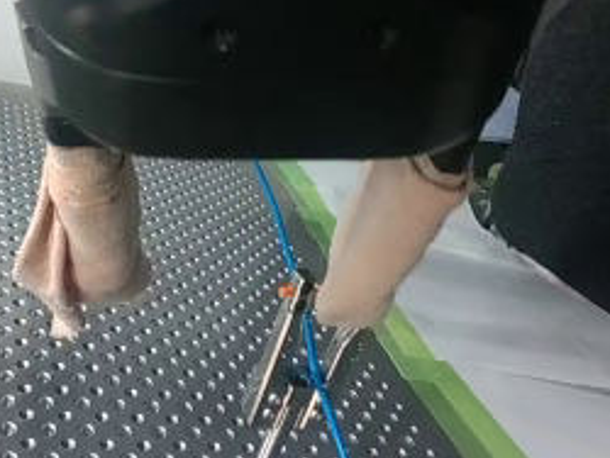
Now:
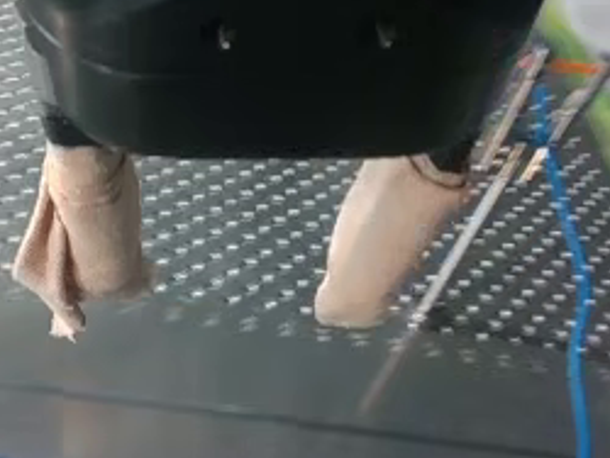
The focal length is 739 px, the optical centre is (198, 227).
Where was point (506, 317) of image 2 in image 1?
out of view
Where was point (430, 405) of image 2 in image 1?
out of view
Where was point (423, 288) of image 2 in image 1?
out of view
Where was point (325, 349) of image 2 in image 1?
out of view
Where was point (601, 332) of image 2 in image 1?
out of view
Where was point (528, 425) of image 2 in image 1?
out of view
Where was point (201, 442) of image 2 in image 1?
out of view
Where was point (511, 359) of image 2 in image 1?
out of view
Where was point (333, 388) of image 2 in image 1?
out of view
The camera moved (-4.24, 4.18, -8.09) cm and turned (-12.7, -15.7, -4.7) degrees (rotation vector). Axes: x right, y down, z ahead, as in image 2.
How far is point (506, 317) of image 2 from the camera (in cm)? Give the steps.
In image 1: out of view, so can't triangulate
Estimated depth ≈ 42.3 cm
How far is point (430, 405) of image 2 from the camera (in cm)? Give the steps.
In image 1: out of view, so can't triangulate
Estimated depth ≈ 36.7 cm
